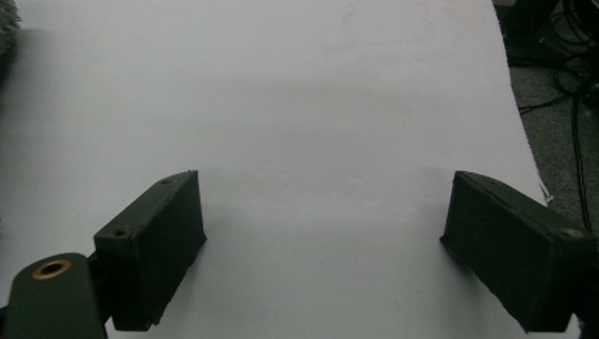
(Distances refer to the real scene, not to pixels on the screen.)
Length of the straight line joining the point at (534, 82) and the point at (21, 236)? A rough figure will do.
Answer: 132 cm
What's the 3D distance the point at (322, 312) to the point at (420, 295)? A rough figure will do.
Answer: 3 cm
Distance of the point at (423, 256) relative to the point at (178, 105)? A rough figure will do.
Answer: 12 cm
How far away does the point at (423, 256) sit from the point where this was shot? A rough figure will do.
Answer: 11 cm
